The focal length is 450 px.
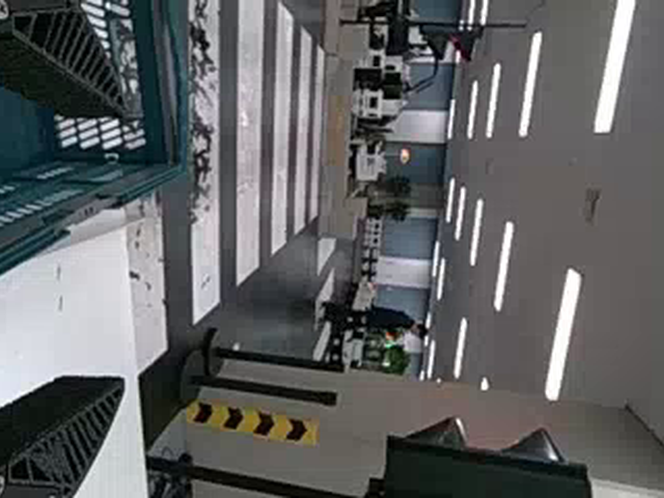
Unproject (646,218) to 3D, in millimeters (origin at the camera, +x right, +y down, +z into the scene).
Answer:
(2009, -195, 3041)

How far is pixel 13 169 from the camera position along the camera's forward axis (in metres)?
0.415

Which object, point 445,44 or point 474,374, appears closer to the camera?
point 445,44

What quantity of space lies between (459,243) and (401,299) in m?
3.500

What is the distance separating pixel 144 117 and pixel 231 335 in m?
3.034

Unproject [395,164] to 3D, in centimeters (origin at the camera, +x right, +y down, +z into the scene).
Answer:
(178.3, -241.7, 1309.3)

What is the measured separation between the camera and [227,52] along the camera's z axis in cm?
276.0

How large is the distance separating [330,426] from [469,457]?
1035 millimetres

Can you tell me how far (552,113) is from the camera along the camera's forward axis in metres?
5.046

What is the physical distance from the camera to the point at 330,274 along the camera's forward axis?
846.8cm

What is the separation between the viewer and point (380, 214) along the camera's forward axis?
13260 mm

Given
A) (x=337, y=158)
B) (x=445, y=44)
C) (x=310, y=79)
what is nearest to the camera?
(x=310, y=79)

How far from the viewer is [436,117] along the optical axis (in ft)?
41.740

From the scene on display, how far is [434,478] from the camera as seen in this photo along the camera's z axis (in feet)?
5.633

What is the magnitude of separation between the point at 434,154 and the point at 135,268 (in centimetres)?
1177.7

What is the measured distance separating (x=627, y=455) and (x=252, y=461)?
6.721 feet

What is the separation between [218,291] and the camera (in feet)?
9.815

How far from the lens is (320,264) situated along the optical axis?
7.320 meters

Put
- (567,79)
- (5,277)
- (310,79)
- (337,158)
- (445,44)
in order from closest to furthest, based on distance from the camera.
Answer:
(5,277) → (567,79) → (310,79) → (445,44) → (337,158)

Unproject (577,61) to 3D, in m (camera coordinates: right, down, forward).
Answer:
(2.350, -1.810, 4.489)

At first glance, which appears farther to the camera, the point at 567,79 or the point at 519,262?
the point at 519,262

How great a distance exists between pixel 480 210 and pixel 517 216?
2488 millimetres
